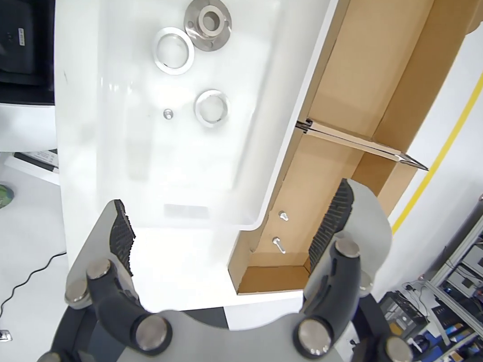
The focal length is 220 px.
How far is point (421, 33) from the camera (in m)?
0.335
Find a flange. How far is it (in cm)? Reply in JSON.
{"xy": [209, 21], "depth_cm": 24.4}
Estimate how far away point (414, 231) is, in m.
1.953
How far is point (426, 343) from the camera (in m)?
2.309
